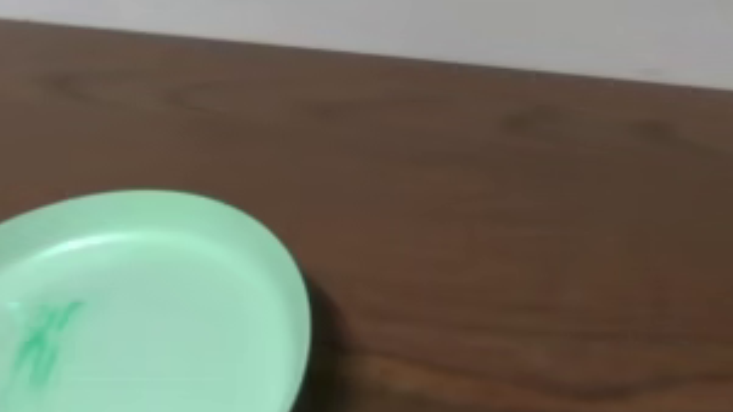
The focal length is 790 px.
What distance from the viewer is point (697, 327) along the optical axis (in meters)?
0.362

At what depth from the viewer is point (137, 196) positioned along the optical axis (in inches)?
13.85

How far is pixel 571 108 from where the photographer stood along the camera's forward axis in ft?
1.787

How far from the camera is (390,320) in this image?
36.2 cm

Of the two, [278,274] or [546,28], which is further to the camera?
[546,28]

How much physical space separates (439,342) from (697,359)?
11.2cm

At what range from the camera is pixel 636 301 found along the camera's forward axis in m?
0.378

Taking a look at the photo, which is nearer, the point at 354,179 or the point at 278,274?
the point at 278,274

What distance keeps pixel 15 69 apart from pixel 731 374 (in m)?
0.504

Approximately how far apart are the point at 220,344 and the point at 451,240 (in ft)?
0.501

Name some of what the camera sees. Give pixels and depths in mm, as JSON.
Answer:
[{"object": "back mint plate", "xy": [88, 376], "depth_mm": 302}]

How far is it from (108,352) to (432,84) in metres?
0.334

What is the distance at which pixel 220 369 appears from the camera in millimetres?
296

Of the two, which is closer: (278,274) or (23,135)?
(278,274)

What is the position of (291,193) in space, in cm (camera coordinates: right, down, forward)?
(-4.2, -0.7, 44.7)

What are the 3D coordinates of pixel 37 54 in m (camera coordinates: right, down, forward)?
(-0.250, -0.115, 0.594)

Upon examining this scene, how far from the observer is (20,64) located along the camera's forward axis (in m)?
0.581

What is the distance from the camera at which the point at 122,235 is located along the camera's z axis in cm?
34.8
